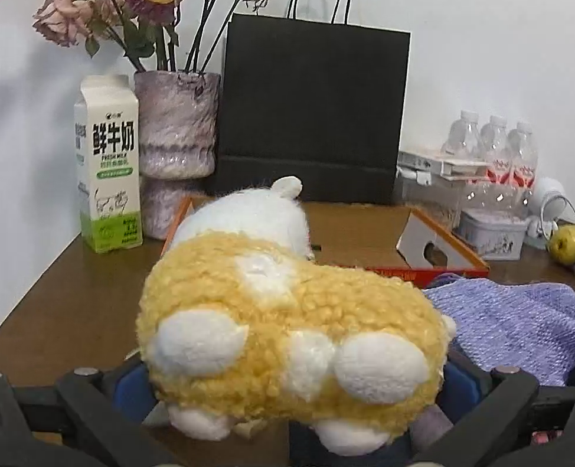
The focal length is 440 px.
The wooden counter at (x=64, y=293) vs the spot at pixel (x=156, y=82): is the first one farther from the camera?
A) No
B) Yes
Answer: A)
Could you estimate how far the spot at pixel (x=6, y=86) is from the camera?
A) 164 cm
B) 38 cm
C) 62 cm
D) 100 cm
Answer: C)
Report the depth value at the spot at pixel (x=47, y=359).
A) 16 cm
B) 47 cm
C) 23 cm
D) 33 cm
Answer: D)
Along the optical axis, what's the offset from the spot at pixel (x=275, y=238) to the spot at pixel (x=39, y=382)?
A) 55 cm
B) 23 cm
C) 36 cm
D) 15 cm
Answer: D)
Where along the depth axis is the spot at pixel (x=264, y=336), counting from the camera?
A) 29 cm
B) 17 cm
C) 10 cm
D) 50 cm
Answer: C)
